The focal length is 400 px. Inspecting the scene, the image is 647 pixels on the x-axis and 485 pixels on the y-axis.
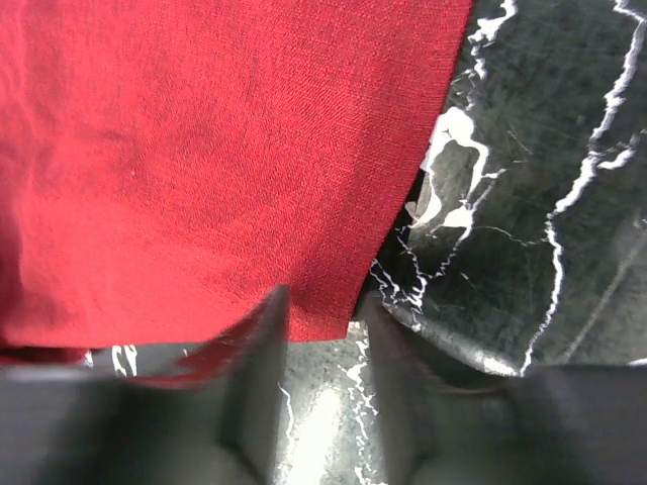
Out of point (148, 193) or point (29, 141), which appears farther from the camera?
point (29, 141)

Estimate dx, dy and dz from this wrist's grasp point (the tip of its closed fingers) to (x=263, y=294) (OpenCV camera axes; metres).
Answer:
(-0.025, 0.000, 0.015)

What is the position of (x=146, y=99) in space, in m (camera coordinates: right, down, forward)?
(-0.084, -0.068, 0.182)

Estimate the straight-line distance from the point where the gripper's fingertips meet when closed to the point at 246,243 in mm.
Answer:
40

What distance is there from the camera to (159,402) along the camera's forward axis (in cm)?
4.3

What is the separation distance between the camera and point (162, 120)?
17.9 centimetres

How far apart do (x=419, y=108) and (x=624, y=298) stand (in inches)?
3.34

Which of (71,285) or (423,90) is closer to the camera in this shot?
(423,90)

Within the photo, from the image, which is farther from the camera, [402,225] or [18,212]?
[18,212]

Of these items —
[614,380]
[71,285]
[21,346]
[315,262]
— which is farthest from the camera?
[21,346]

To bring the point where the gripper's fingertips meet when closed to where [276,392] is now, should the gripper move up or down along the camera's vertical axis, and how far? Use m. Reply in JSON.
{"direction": "down", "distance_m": 0.025}

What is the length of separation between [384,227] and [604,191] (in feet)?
0.222

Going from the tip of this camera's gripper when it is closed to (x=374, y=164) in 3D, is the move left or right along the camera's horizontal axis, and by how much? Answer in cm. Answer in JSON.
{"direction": "right", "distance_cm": 1.8}

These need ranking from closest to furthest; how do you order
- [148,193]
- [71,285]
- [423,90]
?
[423,90] < [148,193] < [71,285]

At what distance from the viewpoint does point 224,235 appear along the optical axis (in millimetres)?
167

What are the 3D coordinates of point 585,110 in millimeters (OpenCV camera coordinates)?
(72, -38, 110)

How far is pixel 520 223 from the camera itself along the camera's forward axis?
0.410ft

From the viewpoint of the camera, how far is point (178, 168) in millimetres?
176

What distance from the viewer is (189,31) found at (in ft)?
0.540

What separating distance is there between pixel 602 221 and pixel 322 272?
0.092 m

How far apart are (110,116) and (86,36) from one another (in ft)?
0.144

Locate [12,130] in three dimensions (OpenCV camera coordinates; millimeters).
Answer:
(-206, -76, 255)

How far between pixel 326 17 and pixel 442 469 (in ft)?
0.451

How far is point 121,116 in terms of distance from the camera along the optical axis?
7.55 inches

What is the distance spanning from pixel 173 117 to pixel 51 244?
119 millimetres

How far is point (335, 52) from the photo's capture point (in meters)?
0.135

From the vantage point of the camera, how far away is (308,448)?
19.7cm
